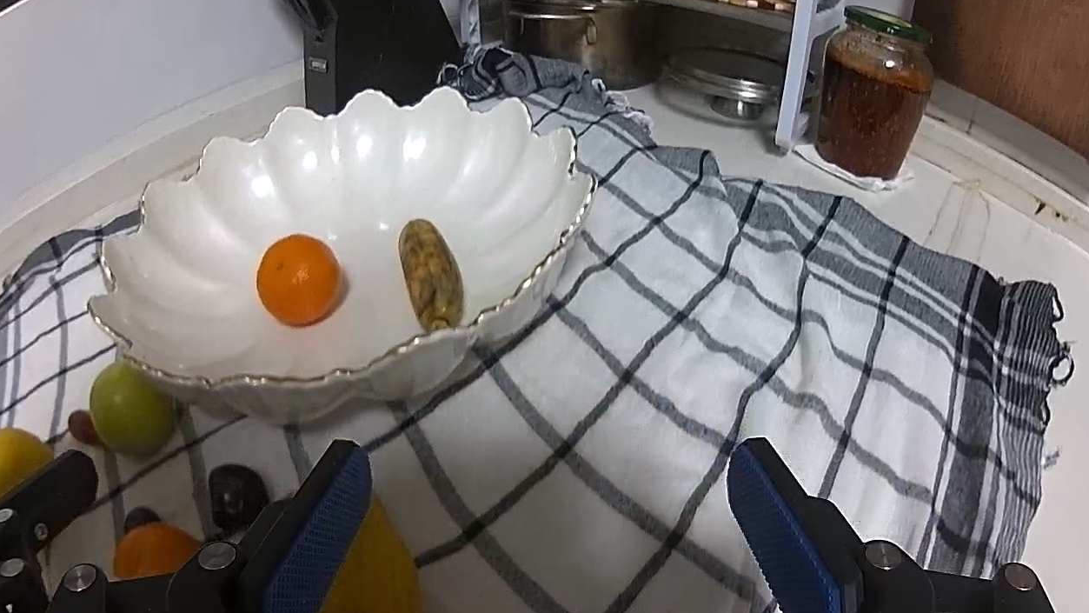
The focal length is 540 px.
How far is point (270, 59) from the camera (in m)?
0.493
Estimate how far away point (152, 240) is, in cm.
26.6
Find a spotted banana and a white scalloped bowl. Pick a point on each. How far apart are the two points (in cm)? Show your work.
Spotted banana: at (430, 285), depth ≈ 25.2 cm
White scalloped bowl: at (402, 144), depth ≈ 37.2 cm
Offset in the image plane ≈ 11.8 cm
Depth offset = 37.2 − 25.2 = 12.0 cm
Total distance = √(offset in the image plane² + depth offset²) = √(11.8² + 12.0²) = 16.8 cm
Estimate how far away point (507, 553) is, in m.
0.188
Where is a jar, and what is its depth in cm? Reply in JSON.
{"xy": [876, 96], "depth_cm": 36.0}
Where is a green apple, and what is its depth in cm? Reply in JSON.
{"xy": [130, 407], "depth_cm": 19.4}
